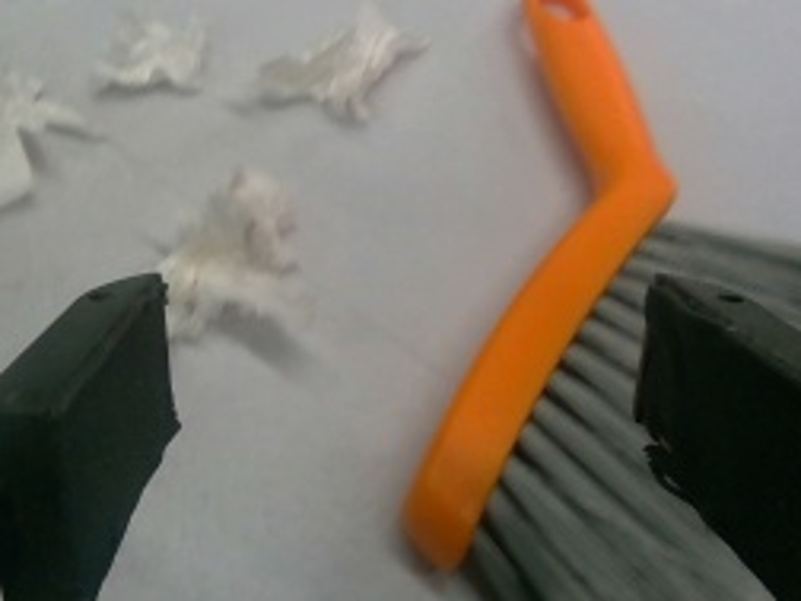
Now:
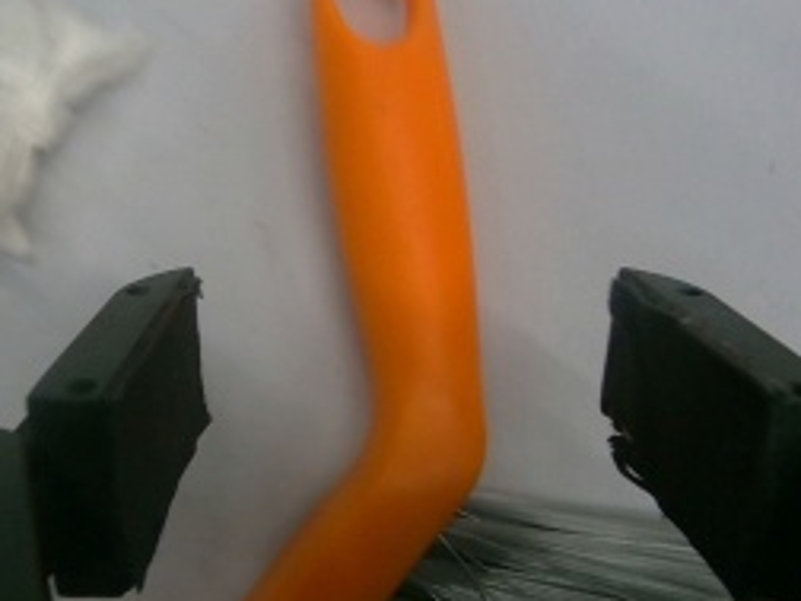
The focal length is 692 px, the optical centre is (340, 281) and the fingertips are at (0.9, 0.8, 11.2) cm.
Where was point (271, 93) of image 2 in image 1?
[501, 64]
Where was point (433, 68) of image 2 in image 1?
[597, 38]
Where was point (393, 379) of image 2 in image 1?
[595, 169]
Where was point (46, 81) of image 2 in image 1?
[381, 42]
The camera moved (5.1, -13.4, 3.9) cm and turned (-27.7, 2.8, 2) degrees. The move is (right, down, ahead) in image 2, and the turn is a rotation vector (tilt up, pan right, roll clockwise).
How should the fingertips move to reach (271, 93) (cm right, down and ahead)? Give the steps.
In image 1: (501, 64)
Lens distortion: small
Without the rotation = (501, 64) rotated by (27.7, -2.8, -2) degrees = (498, -415)
Shift in y = -415 − 93 = -508 px
Pixels from centre = -415 − 281 = -696 px
Depth = (focal length × move down − pixels from centre × move ahead) / shift = (692 × (-13.4) − (-696) × 3.9) / (-508) = (-9272.8 − (-2714.4)) / (-508) = -6558.4 / (-508) = 12.9 cm
Right of the camera = (x − centre x) × depth / focal length = (271 − 340) × 12.9 / 692 = -1.3 cm
Down from the camera = (y − centre y) × depth / focal length = (93 − 281) × 12.9 / 692 = -3.5 cm
Offset = (right, down, depth) − fingertips = (-1.3, -3.5, 12.9) − (0.9, 0.8, 11.2) = (-2.2, -4.3, 1.7) cm
Would the fingertips close on that exact spot? no
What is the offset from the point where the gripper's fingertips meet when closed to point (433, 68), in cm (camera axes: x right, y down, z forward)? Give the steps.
In image 1: (597, 38)
Lens distortion: small
Without the rotation = (597, 38) rotated by (27.7, -2.8, -2) degrees = (630, -464)
Shift in y = -464 − 68 = -532 px
Pixels from centre = -464 − 281 = -745 px
Depth = (focal length × move down − pixels from centre × move ahead) / shift = (692 × (-13.4) − (-745) × 3.9) / (-532) = (-9272.8 − (-2905.5)) / (-532) = -6367.3 / (-532) = 12.0 cm
Right of the camera = (x − centre x) × depth / focal length = (433 − 340) × 12.0 / 692 = 1.6 cm
Down from the camera = (y − centre y) × depth / focal length = (68 − 281) × 12.0 / 692 = -3.7 cm
Offset = (right, down, depth) − fingertips = (1.6, -3.7, 12.0) − (0.9, 0.8, 11.2) = (0.7, -4.5, 0.8) cm
Would the fingertips close on that exact spot? no
